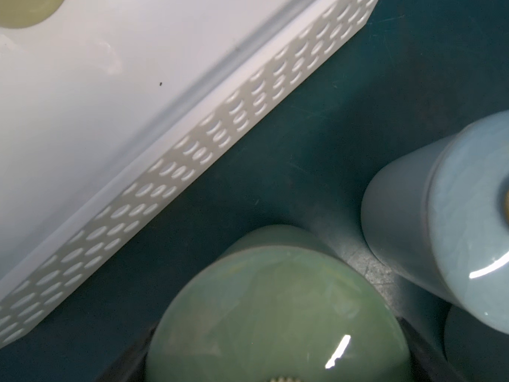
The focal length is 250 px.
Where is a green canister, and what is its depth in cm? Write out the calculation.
Location: (271, 307)
Edge pixels: (169, 305), (387, 305)
Apparent size = 387 - 169 = 218 px
Physical size: about 6.1 cm
Distance = focal length * physical size / apparent size = 250 * 6.1 / 218 = 7.0 cm
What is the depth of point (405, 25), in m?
0.18
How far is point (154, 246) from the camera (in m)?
0.17
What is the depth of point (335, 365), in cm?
6.5
